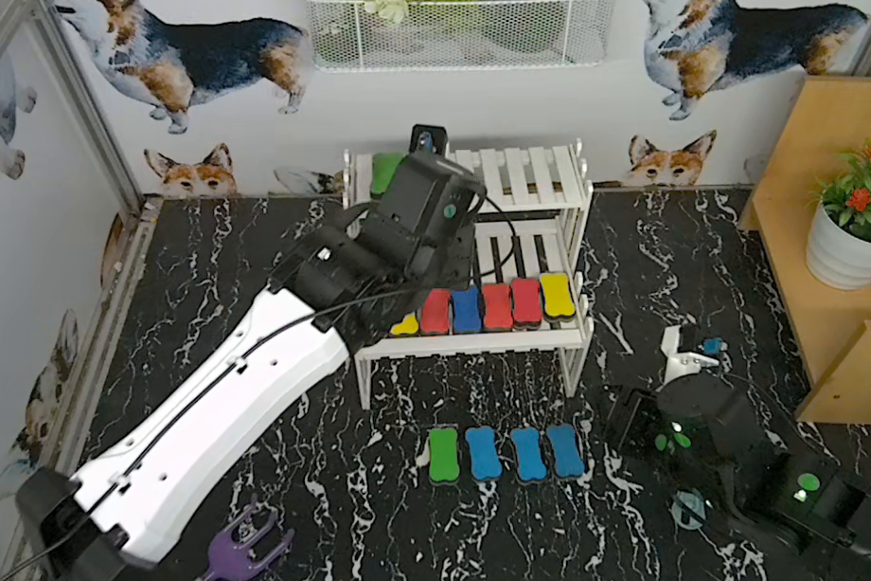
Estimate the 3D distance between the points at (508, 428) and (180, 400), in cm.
58.2
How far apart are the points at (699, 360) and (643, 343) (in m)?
0.351
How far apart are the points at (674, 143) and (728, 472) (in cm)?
76.3
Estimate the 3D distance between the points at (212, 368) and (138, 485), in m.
0.081
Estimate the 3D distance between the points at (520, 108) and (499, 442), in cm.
52.6
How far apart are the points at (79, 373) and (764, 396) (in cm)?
100.8
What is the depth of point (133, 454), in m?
0.434
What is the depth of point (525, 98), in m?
1.136
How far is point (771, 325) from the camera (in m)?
1.069
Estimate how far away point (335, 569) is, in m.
0.846
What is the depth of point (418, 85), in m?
1.118
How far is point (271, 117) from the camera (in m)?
1.150
